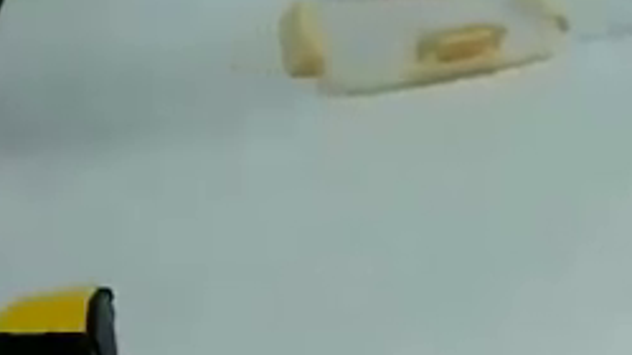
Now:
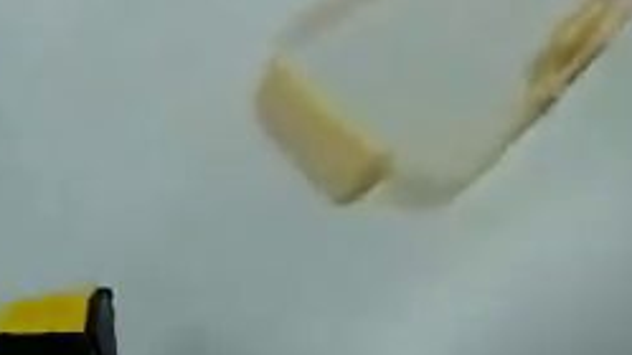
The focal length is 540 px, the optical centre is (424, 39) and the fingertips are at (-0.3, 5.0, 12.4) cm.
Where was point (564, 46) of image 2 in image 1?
[443, 47]
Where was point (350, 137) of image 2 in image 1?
[307, 45]
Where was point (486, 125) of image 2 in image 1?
[386, 72]
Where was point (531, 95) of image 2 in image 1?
[418, 67]
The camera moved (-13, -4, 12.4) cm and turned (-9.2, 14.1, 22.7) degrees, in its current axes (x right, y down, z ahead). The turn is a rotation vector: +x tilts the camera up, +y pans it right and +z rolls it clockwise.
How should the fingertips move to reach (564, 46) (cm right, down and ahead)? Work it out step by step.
In image 1: (443, 47)
Lens distortion: small
With the camera's turn undone = (443, 47) rotated by (9.2, -14.1, -22.7) degrees = (295, -21)
Shift in x = 295 − 564 = -269 px
Pixels from centre = 295 − 424 = -129 px
Depth = (focal length × move right − pixels from centre × move ahead) ÷ shift = (540 × (-13) − (-129) × 12.4) ÷ (-269) = (-7020 − (-1599.6)) ÷ (-269) = -5420.4 ÷ (-269) = 20.2 cm
Right of the camera ≈ 5.4 cm
Down from the camera ≈ 0.3 cm
From the fingertips = (right, down, depth) − fingertips = (5.4, 0.3, 20.2) − (-0.3, 5.0, 12.4) = (5.7, -4.7, 7.8) cm
Would closing now pinch that exact spot? no
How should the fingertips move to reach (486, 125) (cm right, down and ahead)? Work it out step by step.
In image 1: (386, 72)
Lens distortion: small
With the camera's turn undone = (386, 72) rotated by (9.2, -14.1, -22.7) degrees = (250, 26)
Shift in x = 250 − 486 = -236 px
Pixels from centre = 250 − 424 = -174 px
Depth = (focal length × move right − pixels from centre × move ahead) ÷ shift = (540 × (-13) − (-174) × 12.4) ÷ (-236) = (-7020 − (-2157.6)) ÷ (-236) = -4862.4 ÷ (-236) = 20.6 cm
Right of the camera = (x − centre x) × depth ÷ focal length = (486 − 424) × 20.6 ÷ 540 = 2.4 cm
Down from the camera = (y − centre y) × depth ÷ focal length = (125 − 39) × 20.6 ÷ 540 = 3.3 cm
From the fingertips = (right, down, depth) − fingertips = (2.4, 3.3, 20.6) − (-0.3, 5.0, 12.4) = (2.7, -1.7, 8.2) cm
Would closing now pinch that exact spot? no
